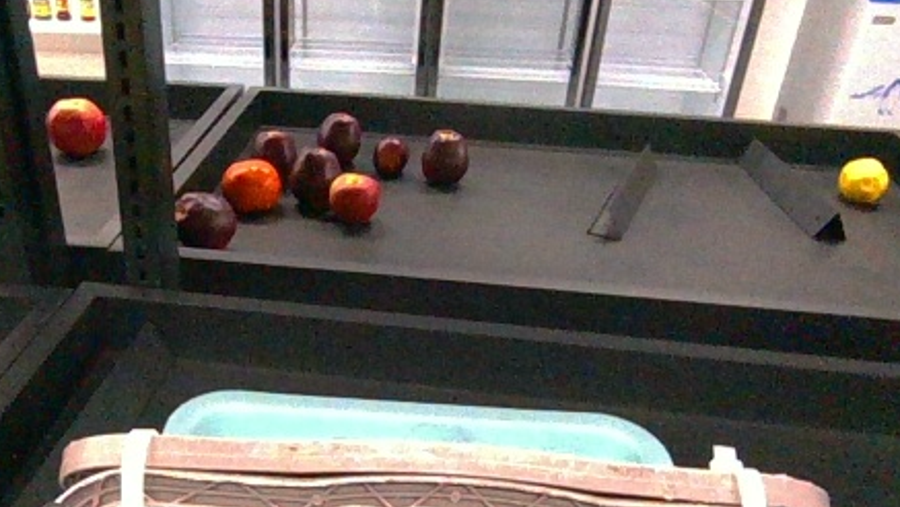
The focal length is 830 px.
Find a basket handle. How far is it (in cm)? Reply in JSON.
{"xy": [122, 475], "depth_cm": 27.8}
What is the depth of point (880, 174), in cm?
131.0
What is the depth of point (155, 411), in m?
0.804
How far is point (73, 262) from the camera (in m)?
0.958
